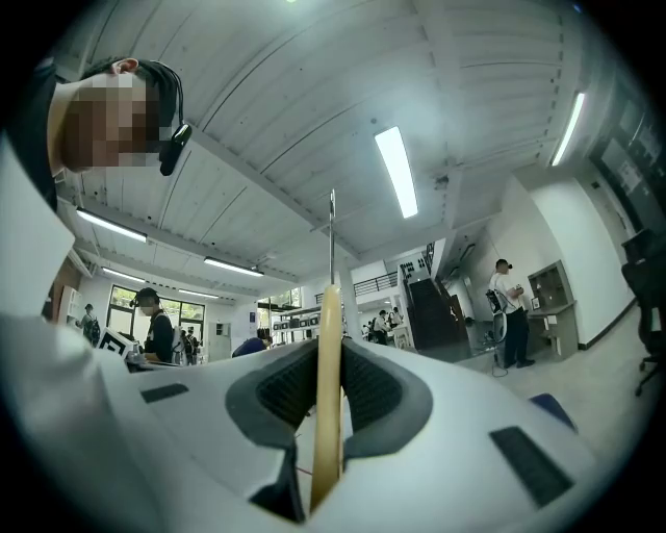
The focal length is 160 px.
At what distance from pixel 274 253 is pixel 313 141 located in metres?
1.808

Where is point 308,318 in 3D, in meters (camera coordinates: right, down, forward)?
(-0.528, 1.188, 3.345)

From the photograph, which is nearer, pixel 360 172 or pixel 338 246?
pixel 360 172

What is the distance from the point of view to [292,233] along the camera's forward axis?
2.532 m

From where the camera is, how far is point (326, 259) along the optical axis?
11.955 feet

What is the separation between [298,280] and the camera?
4.302 meters

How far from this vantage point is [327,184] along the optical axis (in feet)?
5.710

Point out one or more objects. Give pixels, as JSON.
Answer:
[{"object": "hanger", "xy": [328, 386]}]

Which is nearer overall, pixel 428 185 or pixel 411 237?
pixel 428 185

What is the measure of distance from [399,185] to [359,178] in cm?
52.8

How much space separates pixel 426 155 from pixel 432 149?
10.1 centimetres

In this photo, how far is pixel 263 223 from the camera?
7.182 ft

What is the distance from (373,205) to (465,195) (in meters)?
1.621

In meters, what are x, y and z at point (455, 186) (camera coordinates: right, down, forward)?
(1.641, -1.036, 1.660)

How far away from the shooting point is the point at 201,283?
3.610m

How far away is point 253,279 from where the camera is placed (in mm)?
4156

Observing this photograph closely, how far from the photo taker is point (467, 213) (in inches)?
95.14

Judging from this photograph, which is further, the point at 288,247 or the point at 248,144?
the point at 288,247
